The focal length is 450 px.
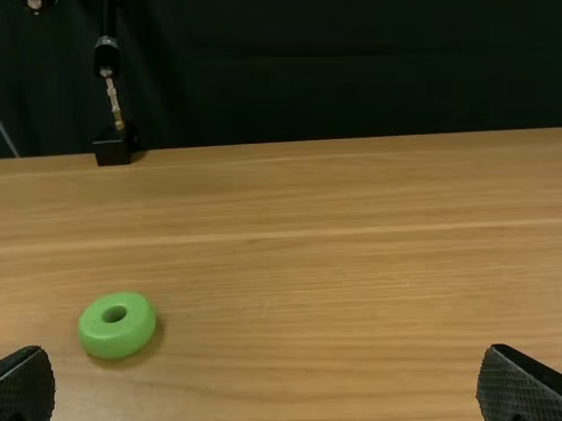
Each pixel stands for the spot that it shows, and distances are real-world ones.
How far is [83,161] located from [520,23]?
0.652 m

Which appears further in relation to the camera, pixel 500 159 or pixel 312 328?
pixel 500 159

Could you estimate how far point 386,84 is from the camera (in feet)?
2.277

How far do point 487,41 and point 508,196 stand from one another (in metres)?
0.313

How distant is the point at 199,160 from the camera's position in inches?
22.94

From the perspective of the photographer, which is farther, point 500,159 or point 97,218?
point 500,159

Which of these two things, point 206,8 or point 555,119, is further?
point 555,119

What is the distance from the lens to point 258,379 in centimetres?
28.1

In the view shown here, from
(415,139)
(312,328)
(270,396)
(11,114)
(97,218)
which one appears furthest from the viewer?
(11,114)

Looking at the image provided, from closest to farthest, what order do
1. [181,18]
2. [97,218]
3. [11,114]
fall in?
[97,218] < [181,18] < [11,114]

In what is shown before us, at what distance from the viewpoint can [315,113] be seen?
720 mm

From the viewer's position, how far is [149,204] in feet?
1.592

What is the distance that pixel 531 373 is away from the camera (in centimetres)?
7.8

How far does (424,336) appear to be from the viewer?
308 millimetres

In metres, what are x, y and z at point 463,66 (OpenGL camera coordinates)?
(0.275, 0.218, -0.678)

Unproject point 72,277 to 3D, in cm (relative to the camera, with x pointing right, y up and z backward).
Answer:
(-18.3, -5.9, -38.0)

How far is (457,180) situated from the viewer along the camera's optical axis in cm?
50.0

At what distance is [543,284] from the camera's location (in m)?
0.347

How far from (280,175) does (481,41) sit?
382 mm

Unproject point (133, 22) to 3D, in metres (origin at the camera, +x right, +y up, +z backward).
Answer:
(-0.224, 0.286, -0.659)

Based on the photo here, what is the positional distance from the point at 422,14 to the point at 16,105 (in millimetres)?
648

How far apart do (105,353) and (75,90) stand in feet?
1.753

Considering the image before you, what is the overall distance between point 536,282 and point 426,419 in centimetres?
16.3
